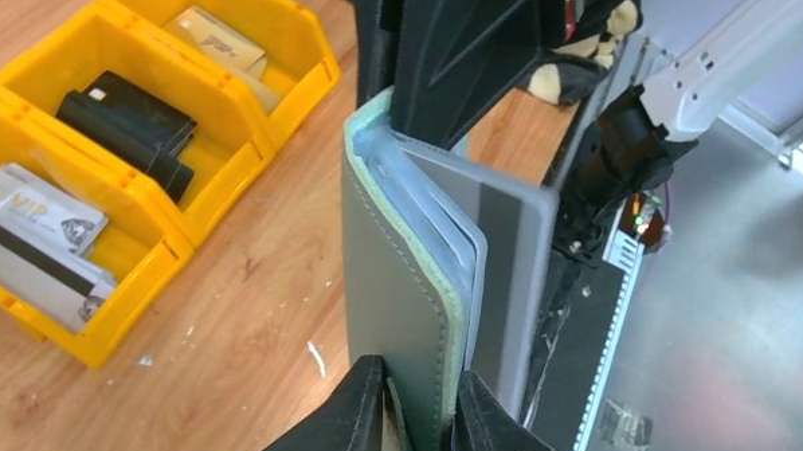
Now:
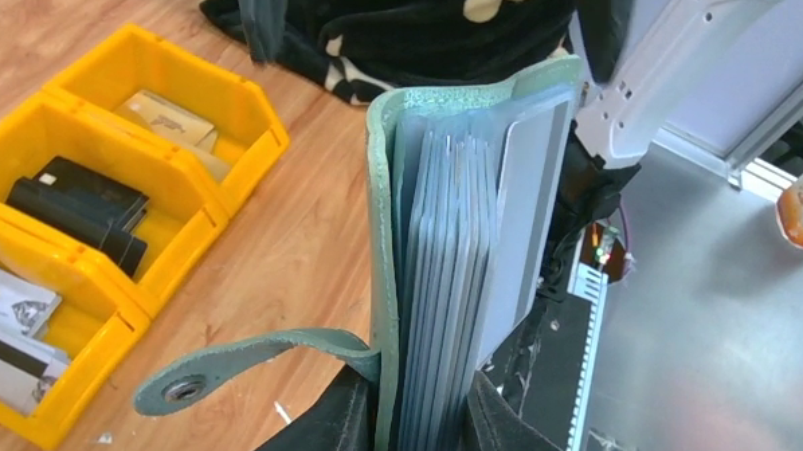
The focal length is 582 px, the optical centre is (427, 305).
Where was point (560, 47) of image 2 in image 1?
[628, 0]
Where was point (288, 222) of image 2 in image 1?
[332, 160]
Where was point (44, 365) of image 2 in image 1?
[91, 285]
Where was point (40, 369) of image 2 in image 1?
[87, 289]
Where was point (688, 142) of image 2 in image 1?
[744, 114]
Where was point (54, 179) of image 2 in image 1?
[103, 95]
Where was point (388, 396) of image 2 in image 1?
moved
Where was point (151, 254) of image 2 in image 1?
[197, 182]
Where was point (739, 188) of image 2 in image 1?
[788, 167]
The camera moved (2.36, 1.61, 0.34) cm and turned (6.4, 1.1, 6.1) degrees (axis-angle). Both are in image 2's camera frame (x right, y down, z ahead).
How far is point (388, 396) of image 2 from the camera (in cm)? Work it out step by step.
In image 1: it moved, so can't triangulate
Depth by eye ≈ 11.8 cm
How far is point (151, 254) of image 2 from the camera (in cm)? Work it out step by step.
In image 1: (197, 182)
Lens distortion: small
Without the rotation = (197, 182) rotated by (-6.4, -1.1, -6.1) degrees = (179, 273)
Parallax in x = 179 - 151 = 28 px
Pixels from centre = 179 - 427 = -248 px
Depth = (focal length × move right - pixels from centre × move ahead) / parallax = (582 × 2.36 - (-248) × 0.34) / 28 = (1373.52 - (-84.32)) / 28 = 1457.84 / 28 = 52.1 cm
